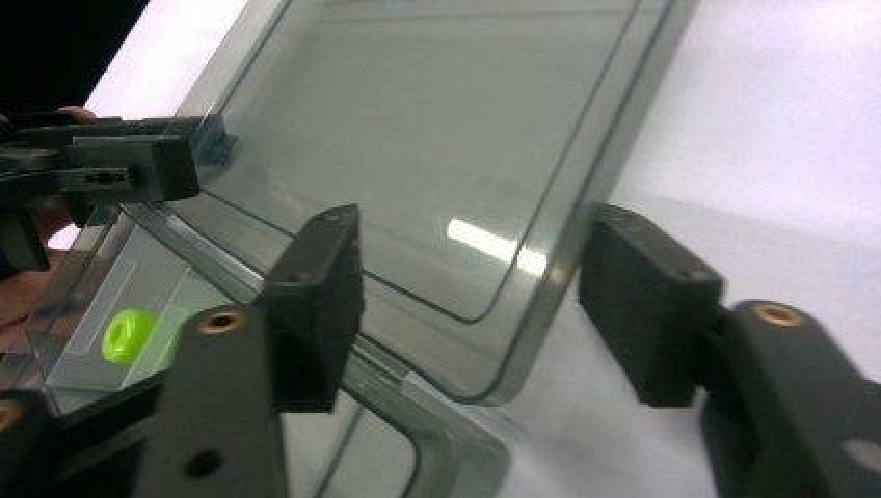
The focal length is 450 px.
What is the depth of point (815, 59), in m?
0.105
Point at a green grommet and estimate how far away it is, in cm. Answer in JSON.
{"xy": [134, 322], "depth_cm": 14.6}
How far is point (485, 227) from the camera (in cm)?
13.2
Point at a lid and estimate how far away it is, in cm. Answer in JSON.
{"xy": [426, 111], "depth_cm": 16.6}
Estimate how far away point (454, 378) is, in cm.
10.9
